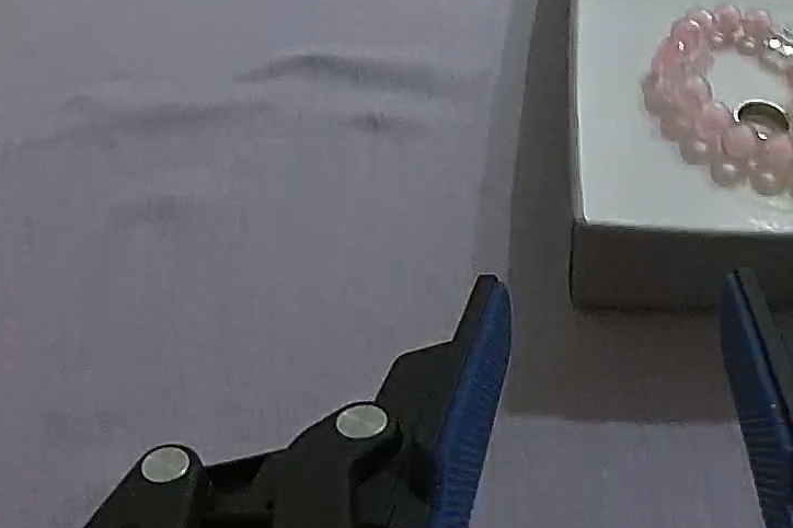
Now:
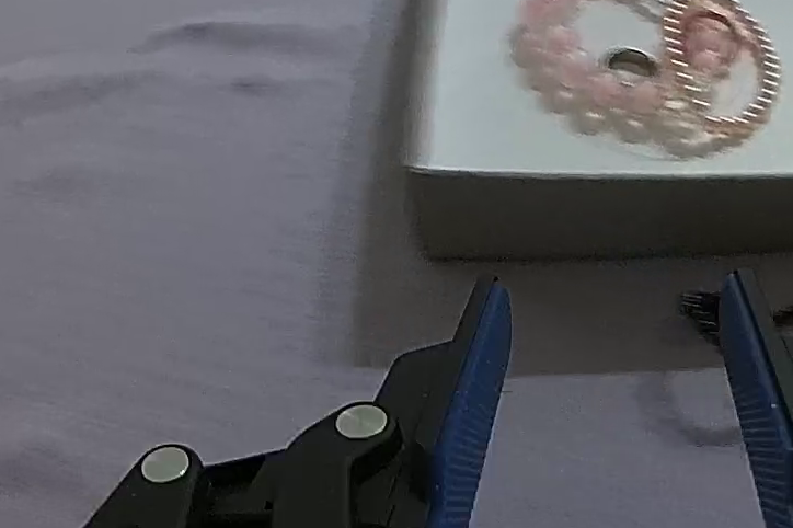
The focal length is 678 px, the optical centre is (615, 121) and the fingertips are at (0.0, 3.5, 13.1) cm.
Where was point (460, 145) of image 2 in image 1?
[605, 194]
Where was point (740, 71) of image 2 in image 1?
out of view
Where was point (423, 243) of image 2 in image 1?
[573, 293]
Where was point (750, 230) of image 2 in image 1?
out of view
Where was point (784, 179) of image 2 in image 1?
out of view
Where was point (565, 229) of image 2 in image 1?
[719, 283]
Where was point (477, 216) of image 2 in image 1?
[634, 269]
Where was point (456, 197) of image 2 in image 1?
[618, 252]
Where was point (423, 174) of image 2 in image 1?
[588, 228]
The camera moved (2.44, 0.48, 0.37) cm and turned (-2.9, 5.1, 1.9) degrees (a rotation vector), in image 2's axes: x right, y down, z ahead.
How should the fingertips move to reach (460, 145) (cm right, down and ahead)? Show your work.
In image 1: (605, 194)
Lens distortion: small
Corrected for the turn = (605, 194) rotated by (2.9, -5.1, -1.9) degrees = (546, 161)
Disparity in x = 546 - 460 = 86 px
Pixels from centre = 546 - 615 = -69 px
Depth = (focal length * move right - pixels from centre * move ahead) / disparity = (678 * 2.44 - (-69) * 0.37) / 86 = (1654.32 - (-25.53)) / 86 = 1679.85 / 86 = 19.5 cm
Right of the camera = (x - centre x) * depth / focal length = (460 - 615) * 19.5 / 678 = -4.5 cm
Down from the camera = (y - centre y) * depth / focal length = (145 - 121) * 19.5 / 678 = 0.7 cm
From the fingertips = (right, down, depth) - fingertips = (-4.5, 0.7, 19.5) - (0.0, 3.5, 13.1) = (-4.5, -2.8, 6.4) cm
If I closed now, would that point be between the fingertips? no
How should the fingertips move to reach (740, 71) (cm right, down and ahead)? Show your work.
In image 1: out of view, so can't triangulate
Depth by eye ≈ 24.5 cm
Right of the camera = (x - centre x) * depth / focal length = (740 - 615) * 24.5 / 678 = 4.5 cm
Down from the camera = (y - centre y) * depth / focal length = (71 - 121) * 24.5 / 678 = -1.8 cm
From the fingertips = (right, down, depth) - fingertips = (4.5, -1.8, 24.5) - (0.0, 3.5, 13.1) = (4.5, -5.3, 11.4) cm
If I closed now, would that point be between the fingertips? no
